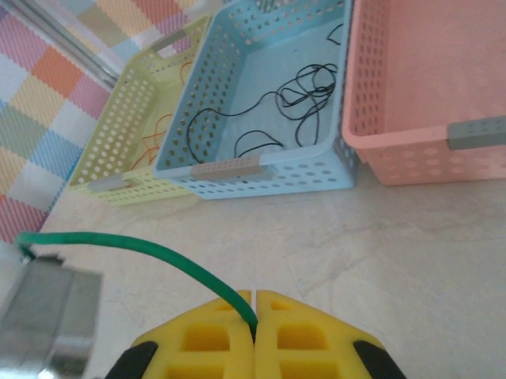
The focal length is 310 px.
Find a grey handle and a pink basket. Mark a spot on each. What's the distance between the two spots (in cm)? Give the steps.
Grey handle: pixel (484, 132), depth: about 17.1 cm
Pink basket: pixel (425, 73), depth: about 30.4 cm
Difference across the image: about 9.5 cm
Depth difference = 30.4 - 17.1 = 13.3 cm
Distance = sqrt(difference across the image^2 + depth difference^2) = sqrt(9.5^2 + 13.3^2) = 16.3 cm
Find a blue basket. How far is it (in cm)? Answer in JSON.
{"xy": [254, 50], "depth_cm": 49.2}
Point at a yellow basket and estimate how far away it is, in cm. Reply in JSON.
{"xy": [145, 125], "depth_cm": 58.4}
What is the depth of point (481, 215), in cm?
22.5
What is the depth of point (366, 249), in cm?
26.0
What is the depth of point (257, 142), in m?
0.39
